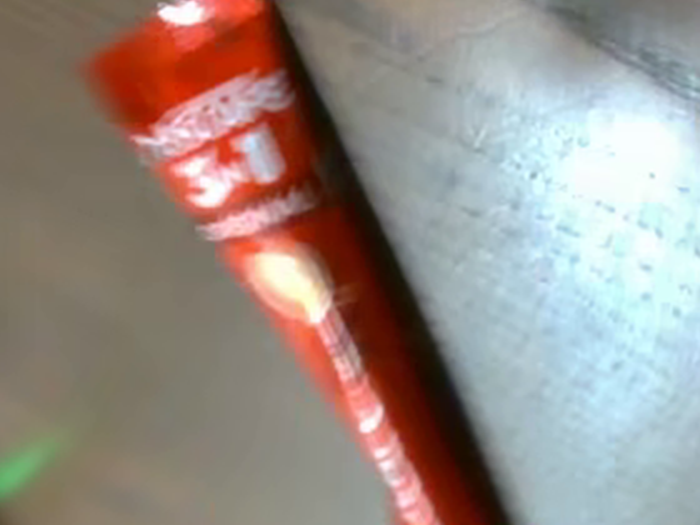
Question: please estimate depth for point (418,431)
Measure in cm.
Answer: It's roughly 15.9 centimetres from the lens.

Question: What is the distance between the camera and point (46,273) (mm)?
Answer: Close to 240 millimetres.

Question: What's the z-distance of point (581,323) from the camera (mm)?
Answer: Looks like 133 millimetres.

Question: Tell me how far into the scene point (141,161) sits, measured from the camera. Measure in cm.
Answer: Close to 18.3 centimetres.

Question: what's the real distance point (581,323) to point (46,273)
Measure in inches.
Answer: Approximately 6.6 inches.

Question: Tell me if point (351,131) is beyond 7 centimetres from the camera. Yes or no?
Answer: Yes

